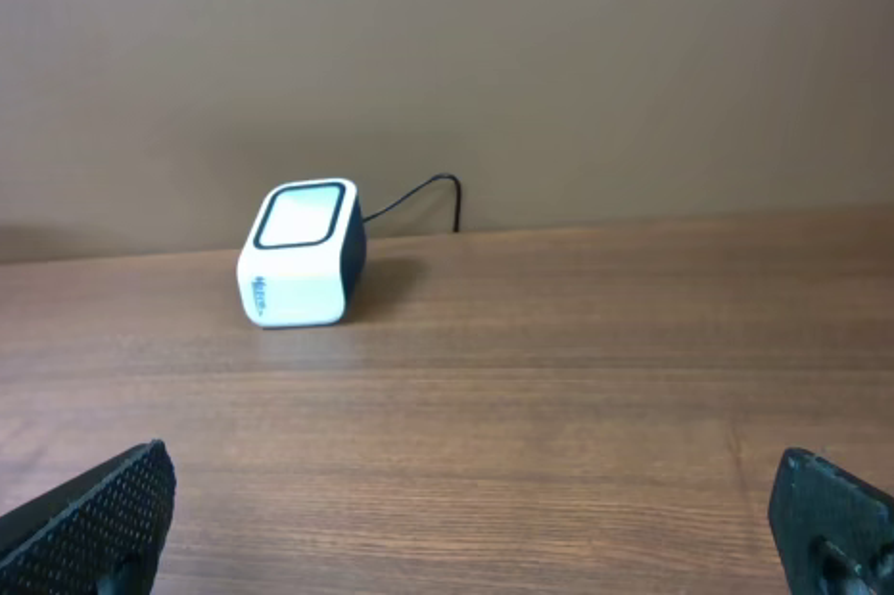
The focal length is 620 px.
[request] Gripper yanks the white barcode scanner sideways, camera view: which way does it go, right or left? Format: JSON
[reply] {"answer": "right"}
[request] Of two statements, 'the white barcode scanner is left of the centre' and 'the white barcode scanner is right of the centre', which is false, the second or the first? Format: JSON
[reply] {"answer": "the second"}
